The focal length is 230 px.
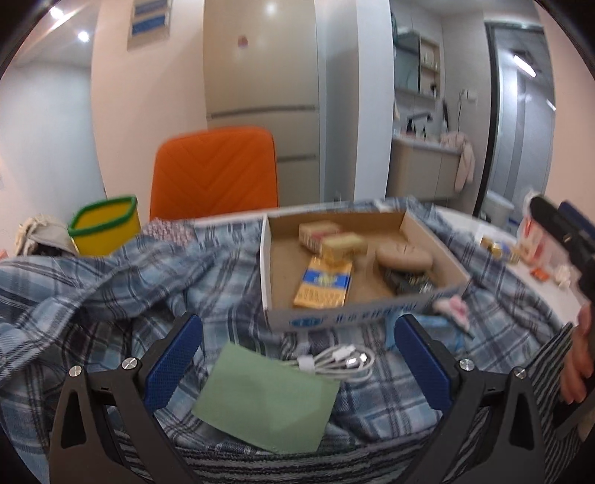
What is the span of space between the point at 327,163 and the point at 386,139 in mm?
511

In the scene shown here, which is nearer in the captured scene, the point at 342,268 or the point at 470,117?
the point at 342,268

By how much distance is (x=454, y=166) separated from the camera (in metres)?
1.36

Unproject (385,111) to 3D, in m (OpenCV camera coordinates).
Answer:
(0.507, -0.781, 1.059)

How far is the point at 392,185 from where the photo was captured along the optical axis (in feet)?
4.68

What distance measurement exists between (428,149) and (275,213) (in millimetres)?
1332

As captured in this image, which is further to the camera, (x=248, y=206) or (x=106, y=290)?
(x=248, y=206)

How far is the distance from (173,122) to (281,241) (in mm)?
1367

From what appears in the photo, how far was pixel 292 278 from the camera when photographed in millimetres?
284

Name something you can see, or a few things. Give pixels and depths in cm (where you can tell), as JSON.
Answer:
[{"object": "shallow cardboard box", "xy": [346, 317], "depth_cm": 21.0}, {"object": "blue plaid shirt", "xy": [123, 276], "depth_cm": 18.7}, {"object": "green cloth", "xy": [268, 398], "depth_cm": 13.7}, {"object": "coiled white cable", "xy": [342, 363]}]

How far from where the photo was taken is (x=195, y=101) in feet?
3.68

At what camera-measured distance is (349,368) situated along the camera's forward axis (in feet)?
0.58

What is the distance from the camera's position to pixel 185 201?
0.52 meters

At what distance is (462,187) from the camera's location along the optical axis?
1.42 m

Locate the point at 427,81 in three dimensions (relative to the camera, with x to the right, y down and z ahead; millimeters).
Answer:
(1140, -1445, 1334)

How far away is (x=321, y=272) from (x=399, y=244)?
0.536ft

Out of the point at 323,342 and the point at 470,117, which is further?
the point at 470,117

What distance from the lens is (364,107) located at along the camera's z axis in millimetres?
1029
